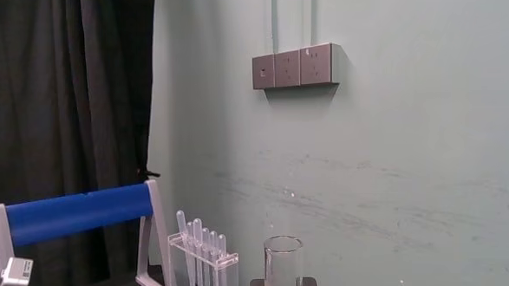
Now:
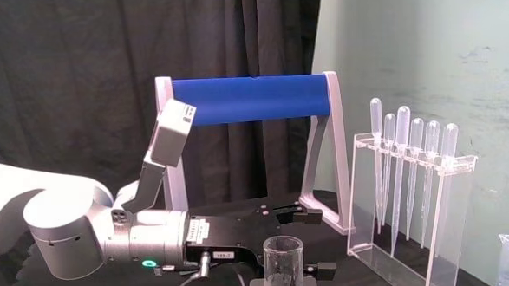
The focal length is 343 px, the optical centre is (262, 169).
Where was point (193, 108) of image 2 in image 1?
[31, 261]
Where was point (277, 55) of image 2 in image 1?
[111, 152]
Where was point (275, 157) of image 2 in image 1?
[114, 238]
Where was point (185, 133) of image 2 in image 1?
[25, 285]
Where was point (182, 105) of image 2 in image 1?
[21, 262]
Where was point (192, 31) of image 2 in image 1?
[23, 119]
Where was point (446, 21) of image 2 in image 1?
[243, 127]
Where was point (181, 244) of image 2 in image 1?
out of view
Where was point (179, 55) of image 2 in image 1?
[7, 141]
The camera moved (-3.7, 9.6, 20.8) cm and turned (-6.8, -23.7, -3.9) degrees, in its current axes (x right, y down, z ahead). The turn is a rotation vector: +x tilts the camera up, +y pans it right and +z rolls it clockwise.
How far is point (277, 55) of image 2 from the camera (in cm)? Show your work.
Same point in image 1: (111, 152)
Lens distortion: small
Corrected for the turn = (111, 152) rotated by (6.8, 23.7, 3.9) degrees = (263, 109)
Parallax in y = 109 - 55 = 54 px
Pixels from centre = 109 - 169 = -60 px
Depth = (focal length · move down - pixels from centre · move ahead) / parallax = (343 · 9.6 - (-60) · 20.8) / 54 = (3292.8 - (-1248)) / 54 = 4540.8 / 54 = 84.1 cm
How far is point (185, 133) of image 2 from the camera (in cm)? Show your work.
Same point in image 1: (25, 285)
Lens distortion: small
Corrected for the turn = (25, 285) rotated by (6.8, 23.7, 3.9) degrees = (195, 217)
Parallax in y = 217 - 133 = 84 px
Pixels from centre = 217 - 169 = 48 px
Depth = (focal length · move down - pixels from centre · move ahead) / parallax = (343 · 9.6 - 48 · 20.8) / 84 = (3292.8 - 998.4) / 84 = 2294.4 / 84 = 27.3 cm
